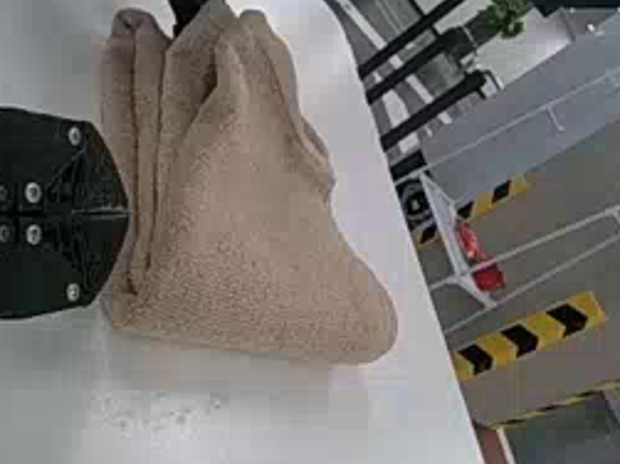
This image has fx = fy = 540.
Query: Give me the range from the camera to the surface at 134,435.
Result: 0.22 meters
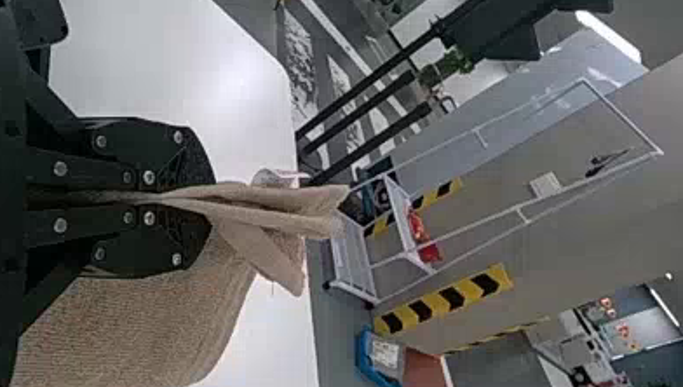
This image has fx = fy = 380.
Query: Give me the range from the camera to the surface at 657,224.
Result: 1.66 meters
